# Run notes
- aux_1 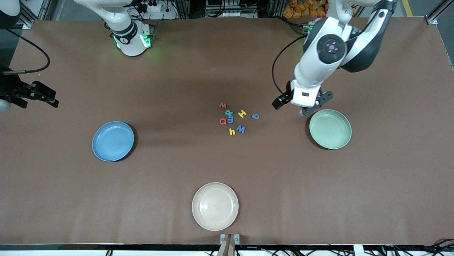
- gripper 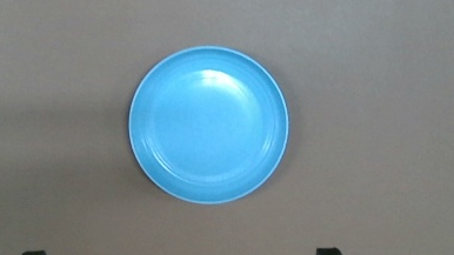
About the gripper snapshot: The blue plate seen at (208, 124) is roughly 198 mm across.
